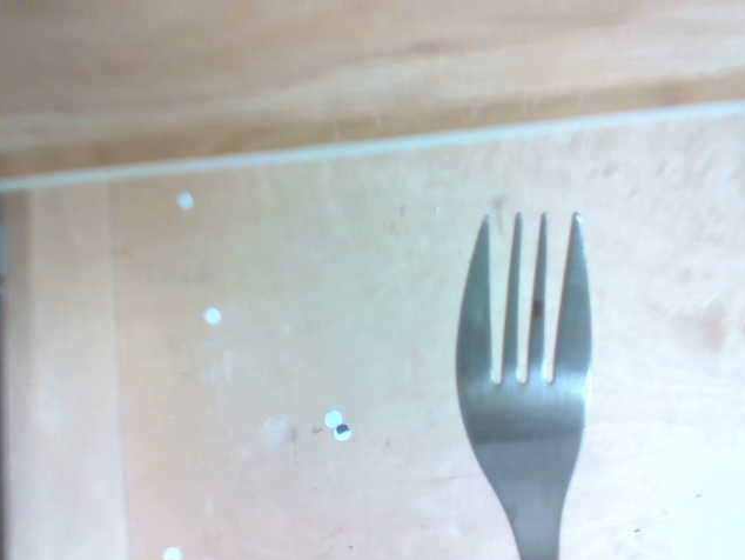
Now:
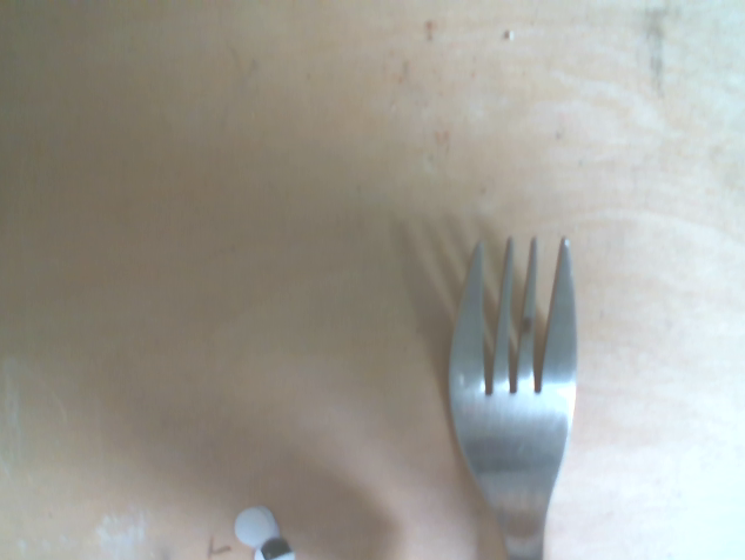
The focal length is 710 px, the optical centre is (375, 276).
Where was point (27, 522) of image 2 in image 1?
[235, 421]
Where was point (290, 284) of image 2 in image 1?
[344, 313]
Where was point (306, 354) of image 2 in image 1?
[352, 343]
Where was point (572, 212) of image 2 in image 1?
[464, 277]
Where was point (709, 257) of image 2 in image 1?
[523, 294]
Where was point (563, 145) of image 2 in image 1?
[458, 249]
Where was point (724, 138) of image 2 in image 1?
[526, 244]
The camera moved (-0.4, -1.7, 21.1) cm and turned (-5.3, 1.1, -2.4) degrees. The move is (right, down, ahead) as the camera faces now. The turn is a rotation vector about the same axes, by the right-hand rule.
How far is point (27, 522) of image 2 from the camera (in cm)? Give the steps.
Same point in image 1: (235, 421)
Lens distortion: small
With the camera's turn undone = (235, 421) rotated by (5.3, -1.1, 2.4) degrees = (218, 348)
Parallax in x = 218 − 27 = 191 px
Pixels from centre = 218 − 375 = -157 px
Depth = (focal length × move right − pixels from centre × move ahead) ÷ parallax = (710 × (-0.4) − (-157) × 21.1) ÷ 191 = (-284 − (-3312.7)) ÷ 191 = 3028.7 ÷ 191 = 15.9 cm
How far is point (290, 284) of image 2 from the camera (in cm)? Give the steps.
Same point in image 1: (344, 313)
Lens distortion: small
With the camera's turn undone = (344, 313) rotated by (5.3, -1.1, 2.4) degrees = (330, 246)
Parallax in x = 330 − 290 = 40 px
Pixels from centre = 330 − 375 = -45 px
Depth = (focal length × move right − pixels from centre × move ahead) ÷ parallax = (710 × (-0.4) − (-45) × 21.1) ÷ 40 = (-284 − (-949.5)) ÷ 40 = 665.5 ÷ 40 = 16.6 cm
